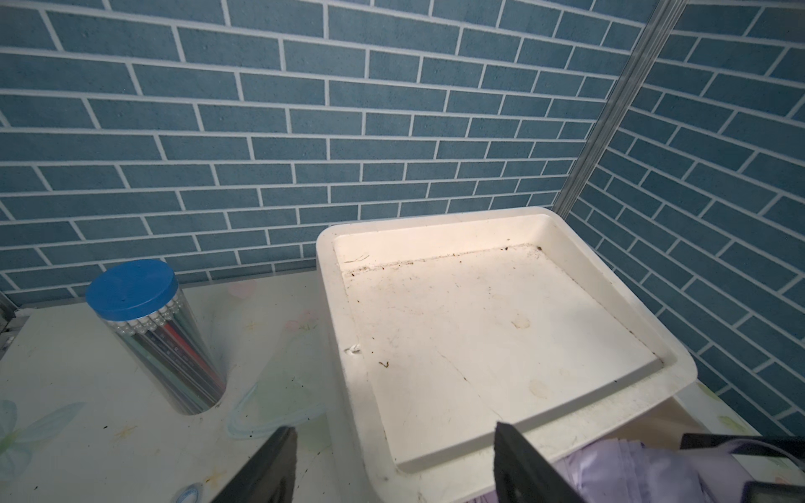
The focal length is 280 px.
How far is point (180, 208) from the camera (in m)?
0.472
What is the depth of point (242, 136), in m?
0.436
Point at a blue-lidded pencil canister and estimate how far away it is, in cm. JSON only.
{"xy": [135, 296], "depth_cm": 26.4}
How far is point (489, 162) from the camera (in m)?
0.614
